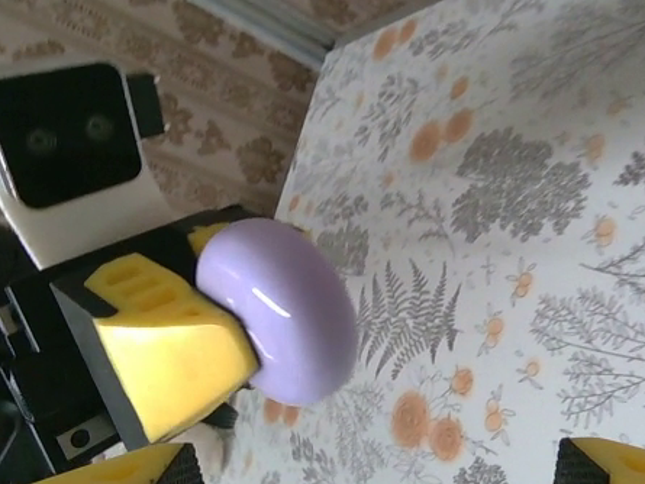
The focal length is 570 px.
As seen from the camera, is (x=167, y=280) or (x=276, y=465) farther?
(x=276, y=465)

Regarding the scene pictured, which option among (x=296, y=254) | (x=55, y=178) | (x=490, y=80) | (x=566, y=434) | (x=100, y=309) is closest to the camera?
(x=296, y=254)

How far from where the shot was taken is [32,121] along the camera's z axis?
0.575 ft

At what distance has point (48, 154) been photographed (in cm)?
18.1

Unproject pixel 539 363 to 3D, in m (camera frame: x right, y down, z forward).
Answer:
(0.130, 0.073, 0.328)

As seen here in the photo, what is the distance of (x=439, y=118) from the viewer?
0.49 meters

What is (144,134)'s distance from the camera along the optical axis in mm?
208

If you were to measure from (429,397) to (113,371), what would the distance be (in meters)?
0.29

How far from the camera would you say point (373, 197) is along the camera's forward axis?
0.55 m

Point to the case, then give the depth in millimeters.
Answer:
(279,312), 126 millimeters

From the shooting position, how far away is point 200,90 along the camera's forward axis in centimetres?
75.5

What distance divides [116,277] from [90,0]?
24.98 inches

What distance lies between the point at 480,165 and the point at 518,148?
0.120 ft

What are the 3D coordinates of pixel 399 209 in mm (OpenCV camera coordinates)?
(69, -29, 504)

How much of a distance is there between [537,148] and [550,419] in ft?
0.60

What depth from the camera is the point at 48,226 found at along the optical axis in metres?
0.19

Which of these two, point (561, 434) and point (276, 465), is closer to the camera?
point (561, 434)

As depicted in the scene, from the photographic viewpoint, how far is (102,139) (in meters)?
0.19
